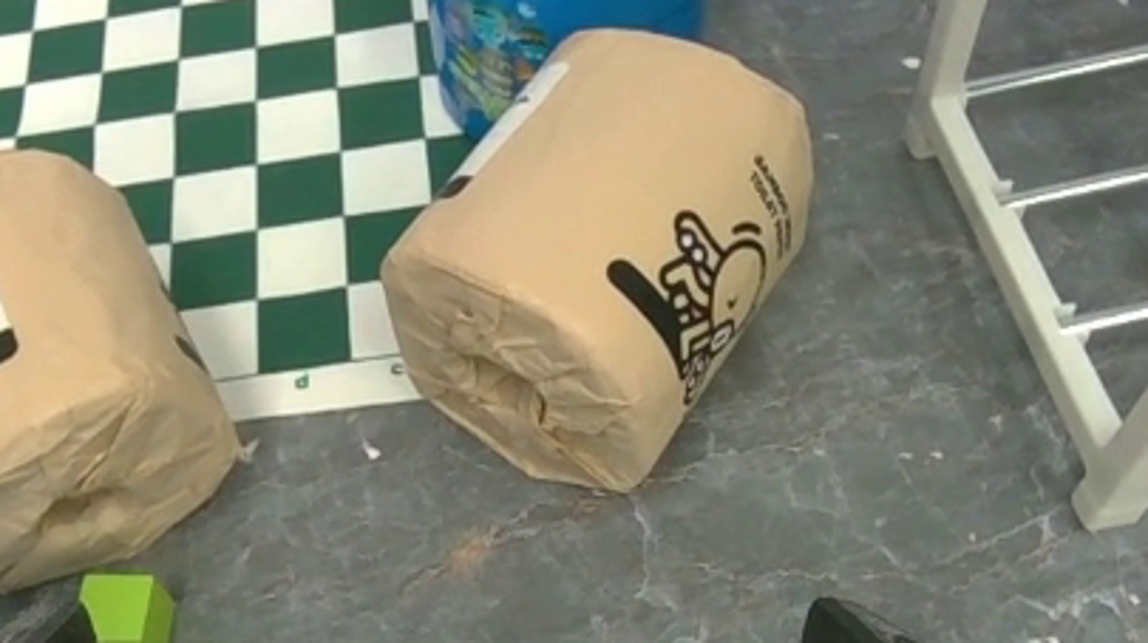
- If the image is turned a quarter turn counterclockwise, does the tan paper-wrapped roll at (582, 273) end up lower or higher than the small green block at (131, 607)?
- higher
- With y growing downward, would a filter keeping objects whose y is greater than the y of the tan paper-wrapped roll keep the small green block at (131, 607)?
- yes
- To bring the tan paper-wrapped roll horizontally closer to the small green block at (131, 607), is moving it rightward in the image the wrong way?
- yes
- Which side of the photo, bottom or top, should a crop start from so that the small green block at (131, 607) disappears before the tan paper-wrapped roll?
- bottom
